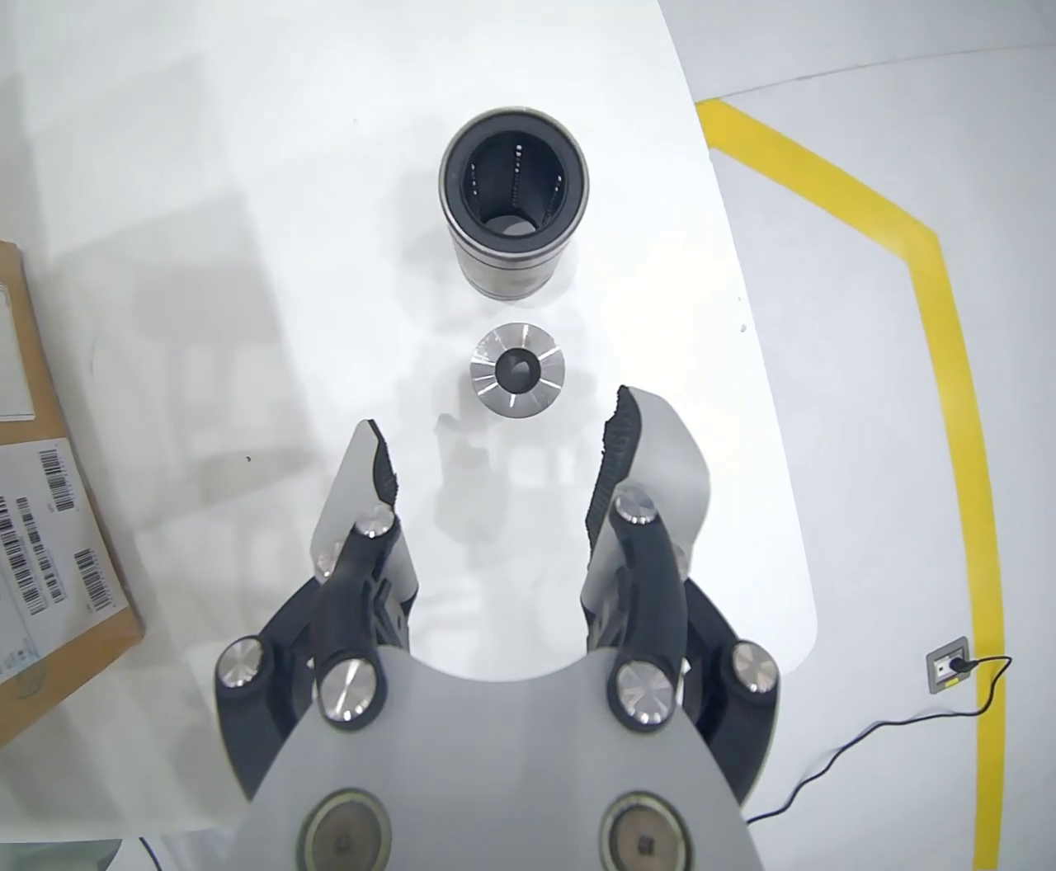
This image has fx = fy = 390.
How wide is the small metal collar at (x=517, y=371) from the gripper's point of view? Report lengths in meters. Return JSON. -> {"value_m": 0.037}
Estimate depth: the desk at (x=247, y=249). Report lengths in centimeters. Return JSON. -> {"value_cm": 19.7}
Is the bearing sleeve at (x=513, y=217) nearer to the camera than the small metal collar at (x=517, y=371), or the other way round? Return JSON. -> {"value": "small metal collar"}
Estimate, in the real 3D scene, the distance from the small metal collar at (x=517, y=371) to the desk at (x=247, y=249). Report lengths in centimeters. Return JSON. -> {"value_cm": 16.1}
